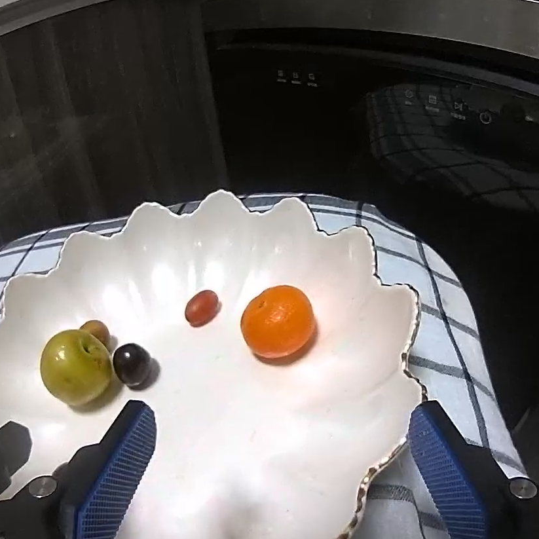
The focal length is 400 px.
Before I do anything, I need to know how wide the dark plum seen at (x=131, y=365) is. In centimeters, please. 2.8 centimeters
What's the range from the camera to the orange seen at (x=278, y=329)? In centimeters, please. 23.6 centimeters
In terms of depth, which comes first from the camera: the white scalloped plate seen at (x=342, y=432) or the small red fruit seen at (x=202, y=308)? the white scalloped plate
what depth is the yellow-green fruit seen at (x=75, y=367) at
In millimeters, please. 219 millimeters
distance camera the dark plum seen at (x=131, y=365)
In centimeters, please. 23.8 centimeters
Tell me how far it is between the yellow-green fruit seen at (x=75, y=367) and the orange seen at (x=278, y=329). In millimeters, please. 127 millimeters
